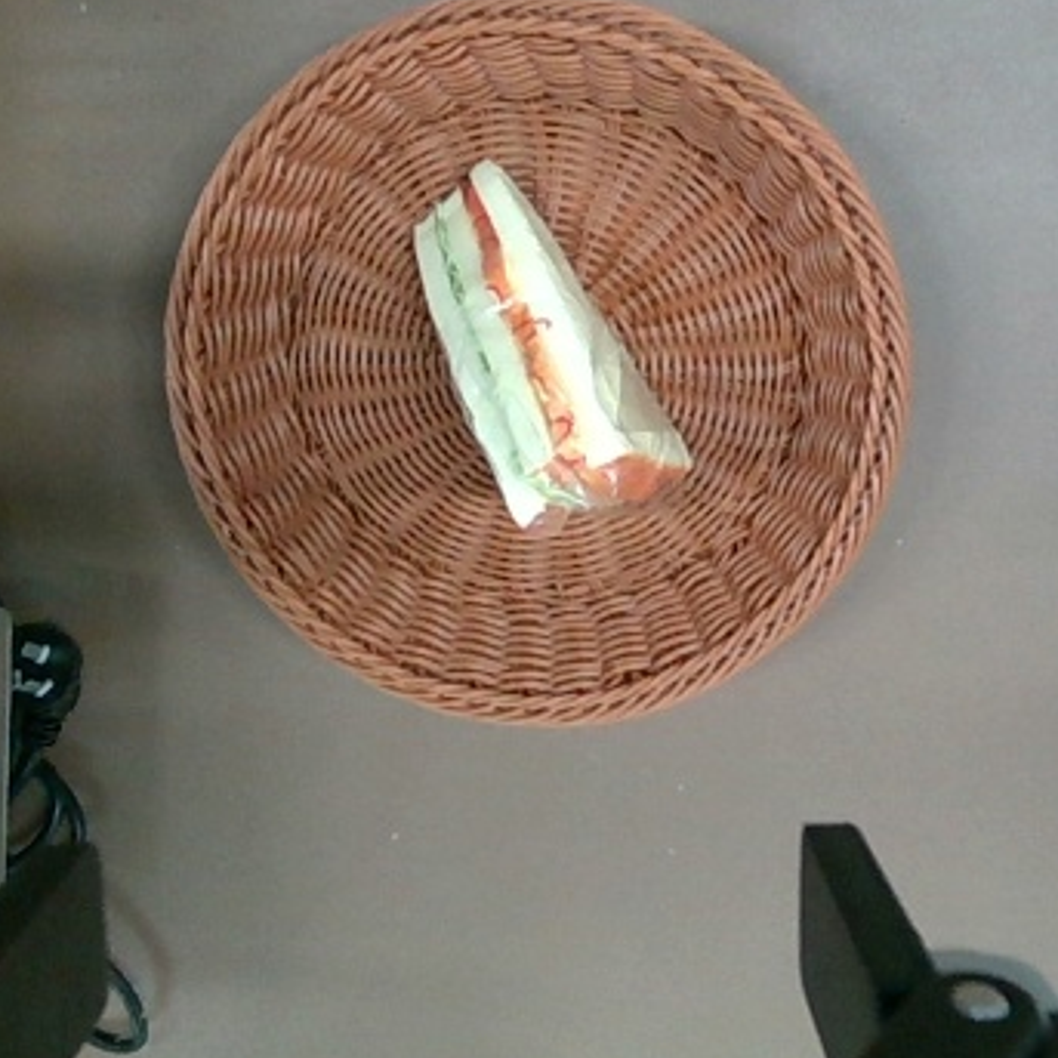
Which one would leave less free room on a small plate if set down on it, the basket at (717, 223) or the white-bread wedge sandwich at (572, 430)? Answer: the basket
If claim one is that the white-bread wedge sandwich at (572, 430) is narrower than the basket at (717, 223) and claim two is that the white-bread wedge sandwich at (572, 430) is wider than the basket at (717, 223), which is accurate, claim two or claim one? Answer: claim one
